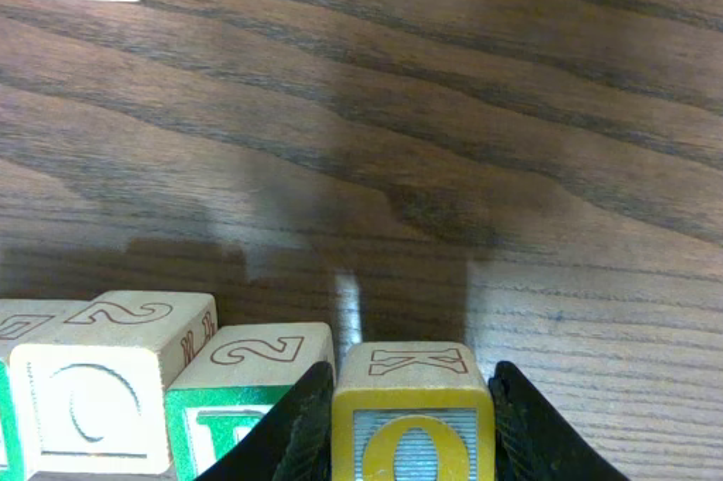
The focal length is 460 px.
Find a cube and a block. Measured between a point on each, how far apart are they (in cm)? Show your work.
Cube: at (93, 370), depth ≈ 9.0 cm
Block: at (413, 404), depth ≈ 7.8 cm
Offset across the image ≈ 6.3 cm
Depth offset = 9.0 − 7.8 = 1.2 cm
Total distance = √(offset across the image² + depth offset²) = √(6.3² + 1.2²) = 6.4 cm
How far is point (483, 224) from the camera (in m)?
0.116
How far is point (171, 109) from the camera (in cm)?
10.9
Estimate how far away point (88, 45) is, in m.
0.105
